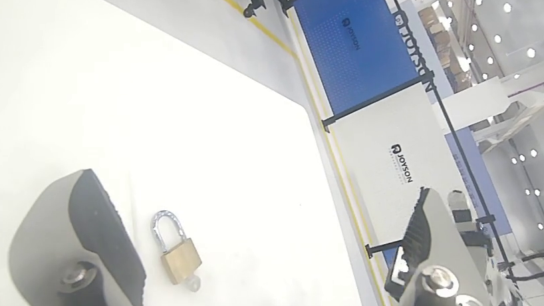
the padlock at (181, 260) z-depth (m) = 0.351
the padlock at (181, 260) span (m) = 0.099
